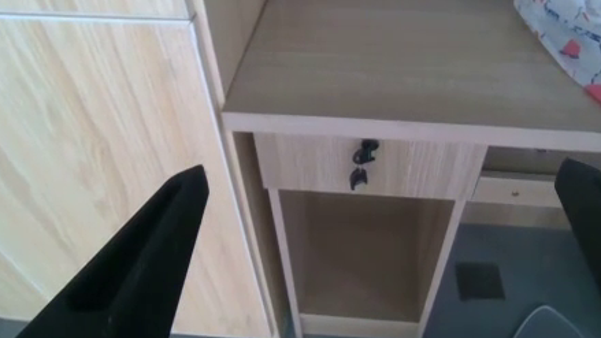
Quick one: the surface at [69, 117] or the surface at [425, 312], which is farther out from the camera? the surface at [425, 312]
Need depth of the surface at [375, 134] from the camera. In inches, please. ~19.6 inches
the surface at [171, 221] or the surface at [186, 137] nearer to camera the surface at [171, 221]
